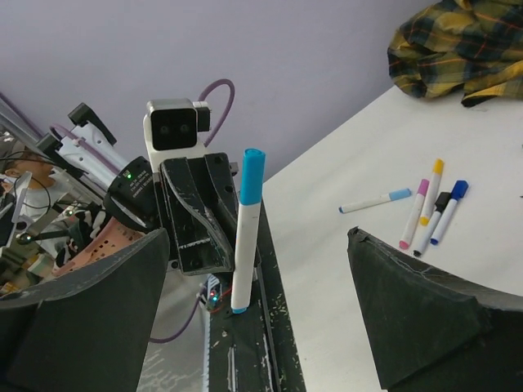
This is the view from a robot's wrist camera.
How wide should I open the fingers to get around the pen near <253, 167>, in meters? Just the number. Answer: 0.012
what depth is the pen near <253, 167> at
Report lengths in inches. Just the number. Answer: 6.6
